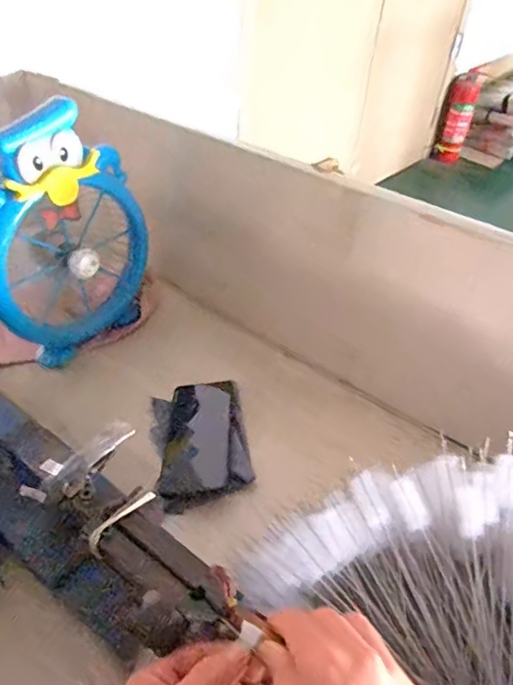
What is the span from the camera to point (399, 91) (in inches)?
95.22

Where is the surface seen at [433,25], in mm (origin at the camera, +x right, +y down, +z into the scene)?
(782, -1403, 2342)

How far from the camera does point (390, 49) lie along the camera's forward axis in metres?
2.190

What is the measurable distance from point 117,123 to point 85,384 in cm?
38.8

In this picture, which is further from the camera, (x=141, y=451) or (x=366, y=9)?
(x=366, y=9)

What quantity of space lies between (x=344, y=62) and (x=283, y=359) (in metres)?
1.855

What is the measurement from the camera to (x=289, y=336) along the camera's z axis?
72.6 cm

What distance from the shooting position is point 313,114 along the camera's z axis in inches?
89.13

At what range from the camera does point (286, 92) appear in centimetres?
218.7

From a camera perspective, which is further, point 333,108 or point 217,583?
point 333,108

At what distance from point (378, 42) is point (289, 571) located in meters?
2.216

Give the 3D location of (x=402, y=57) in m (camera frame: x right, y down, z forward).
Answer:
(0.631, -1.232, 2.294)

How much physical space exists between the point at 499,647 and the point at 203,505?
29.7cm

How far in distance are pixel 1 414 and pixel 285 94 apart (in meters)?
2.033

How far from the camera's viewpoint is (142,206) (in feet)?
2.426

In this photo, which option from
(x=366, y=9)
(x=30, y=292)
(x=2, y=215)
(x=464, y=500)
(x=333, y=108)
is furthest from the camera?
(x=333, y=108)

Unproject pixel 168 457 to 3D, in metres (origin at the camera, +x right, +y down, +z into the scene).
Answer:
(-0.101, 0.132, 0.612)

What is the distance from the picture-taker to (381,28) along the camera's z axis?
6.810ft

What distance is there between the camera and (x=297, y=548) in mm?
454

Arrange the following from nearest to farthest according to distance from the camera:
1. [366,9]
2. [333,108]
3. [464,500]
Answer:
[464,500], [366,9], [333,108]

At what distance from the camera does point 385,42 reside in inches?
84.28

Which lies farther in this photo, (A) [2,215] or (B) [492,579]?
(A) [2,215]

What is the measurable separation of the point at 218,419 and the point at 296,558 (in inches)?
8.72
